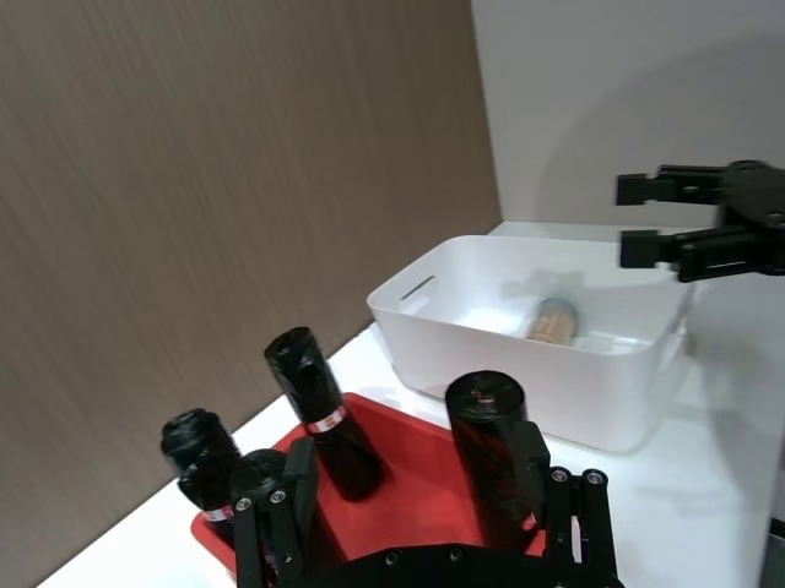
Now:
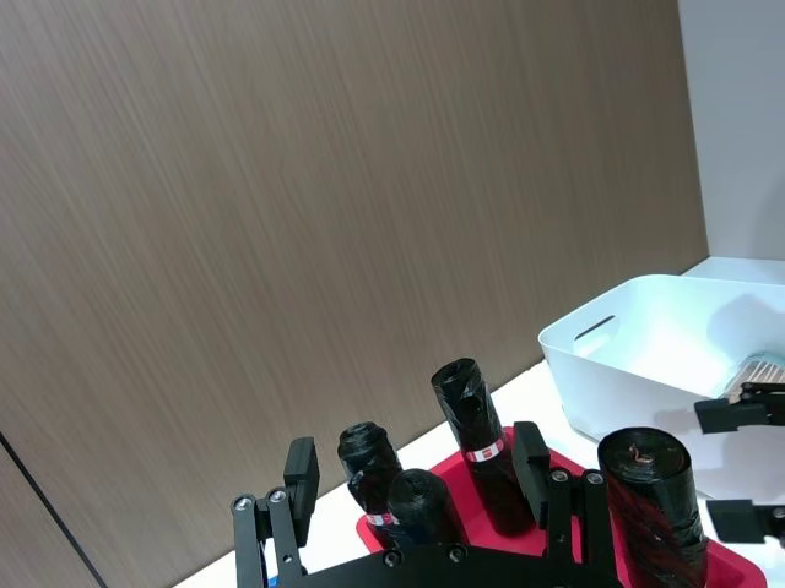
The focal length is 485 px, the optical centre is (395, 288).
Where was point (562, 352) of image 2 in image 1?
[392, 312]
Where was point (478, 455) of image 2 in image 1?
[321, 425]
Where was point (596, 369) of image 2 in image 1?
[425, 325]
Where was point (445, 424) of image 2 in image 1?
[282, 398]
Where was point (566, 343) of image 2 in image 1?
[394, 304]
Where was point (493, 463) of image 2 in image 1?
[337, 431]
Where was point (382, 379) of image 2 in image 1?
[203, 361]
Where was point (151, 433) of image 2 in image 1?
out of view
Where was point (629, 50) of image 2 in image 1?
[433, 23]
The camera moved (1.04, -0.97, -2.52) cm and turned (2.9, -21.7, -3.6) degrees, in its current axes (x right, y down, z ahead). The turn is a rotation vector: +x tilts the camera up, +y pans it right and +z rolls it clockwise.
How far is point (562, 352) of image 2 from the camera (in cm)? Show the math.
Match in image 1: (392, 312)
Lens distortion: small
Corrected for the turn = (392, 312) rotated by (-2.9, 21.7, 3.6) degrees = (582, 346)
Shift in x = 582 − 562 = 20 px
Pixels from centre = 582 − 395 = 187 px
Depth = (focal length × move right − pixels from centre × move ahead) ÷ shift = (485 × 1.04 − 187 × (-2.52)) ÷ 20 = (504.4 − (-471.24)) ÷ 20 = 975.64 ÷ 20 = 48.8 cm
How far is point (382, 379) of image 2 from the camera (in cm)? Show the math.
Match in image 1: (203, 361)
Lens distortion: small
Corrected for the turn = (203, 361) rotated by (-2.9, 21.7, 3.6) degrees = (390, 374)
Shift in x = 390 − 382 = 8 px, too small to triangulate
Depth by eye ≈ 59.5 cm
